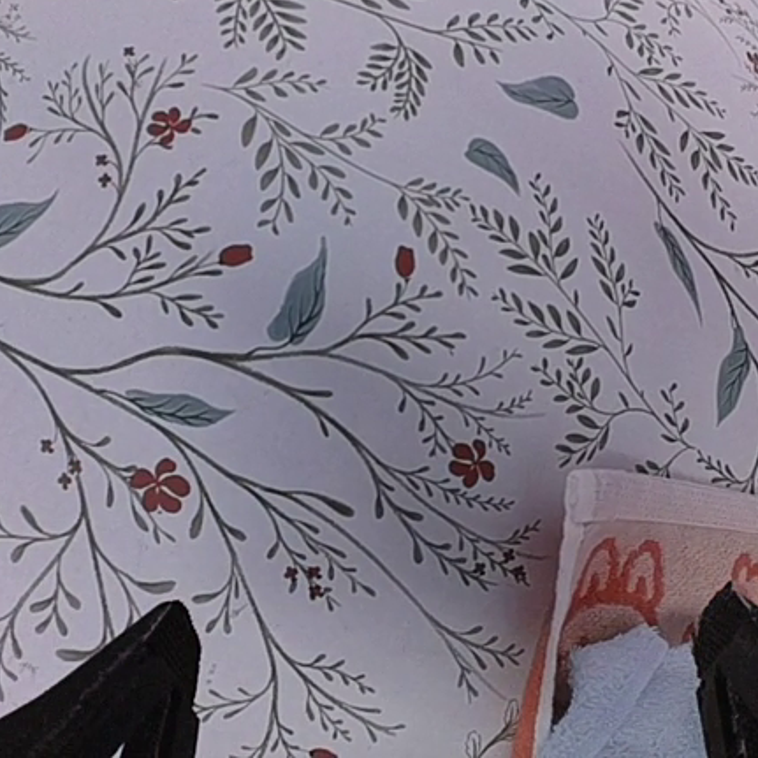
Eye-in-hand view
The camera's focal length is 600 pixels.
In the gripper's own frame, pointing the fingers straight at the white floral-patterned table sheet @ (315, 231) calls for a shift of 3.8 cm to the left and 4.1 cm up.
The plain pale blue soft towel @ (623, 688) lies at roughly 14.8 cm from the camera.
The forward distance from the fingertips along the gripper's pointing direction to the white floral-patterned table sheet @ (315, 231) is 10.6 cm.
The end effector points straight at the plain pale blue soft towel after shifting 5.2 cm to the right and 7.0 cm down.
